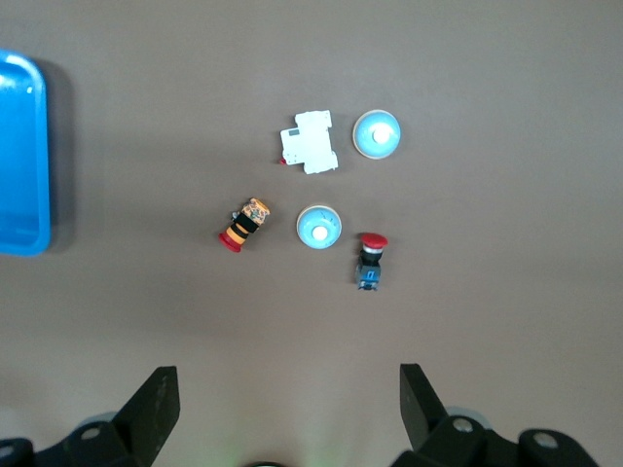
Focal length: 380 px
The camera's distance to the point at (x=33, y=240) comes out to 52.3 cm.
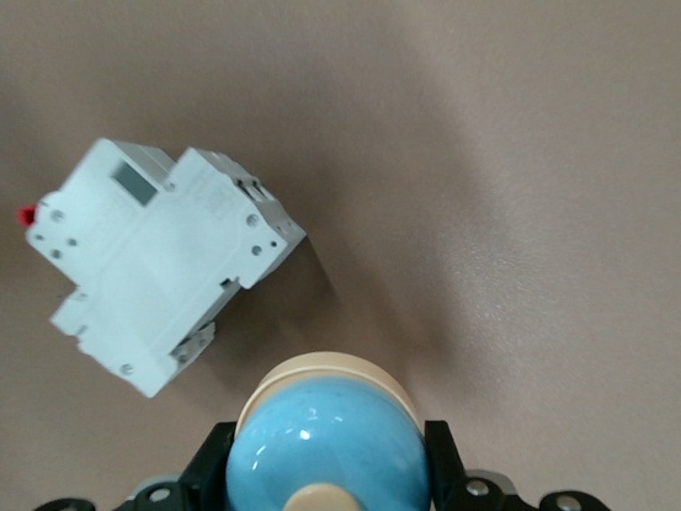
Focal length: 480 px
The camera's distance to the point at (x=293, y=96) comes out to 17.7 cm.
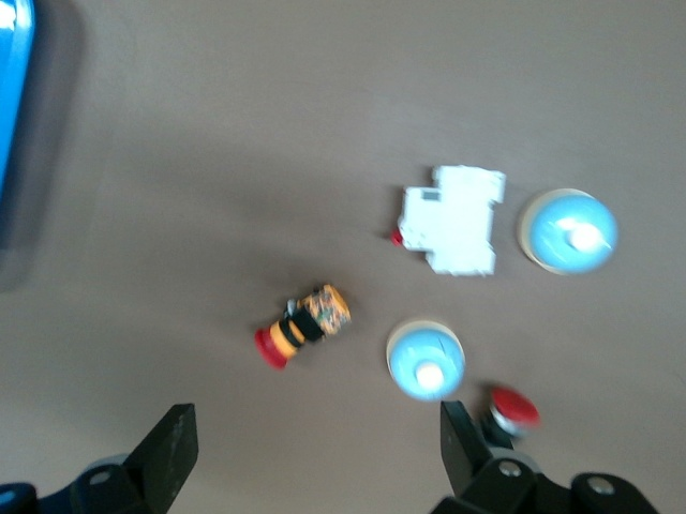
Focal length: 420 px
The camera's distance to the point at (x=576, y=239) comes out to 29.0 cm.
